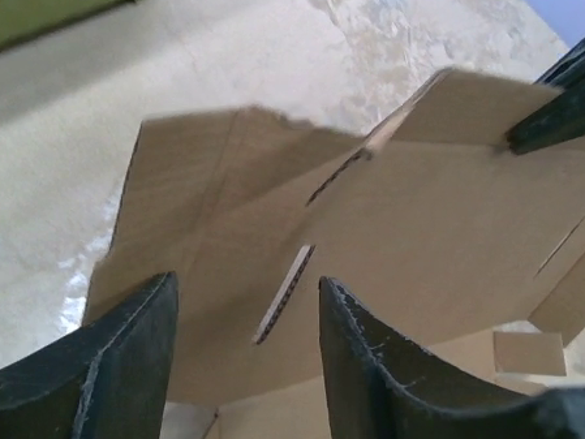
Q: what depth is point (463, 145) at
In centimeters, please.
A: 16.0 cm, roughly.
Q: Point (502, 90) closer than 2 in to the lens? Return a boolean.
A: false
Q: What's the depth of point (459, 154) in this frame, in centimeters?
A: Close to 16.3 cm.
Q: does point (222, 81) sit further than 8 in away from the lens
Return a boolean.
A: true
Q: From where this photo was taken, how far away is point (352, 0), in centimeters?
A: About 42.6 cm from the camera.
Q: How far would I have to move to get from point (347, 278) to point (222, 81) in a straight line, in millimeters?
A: About 182 mm, straight-line.
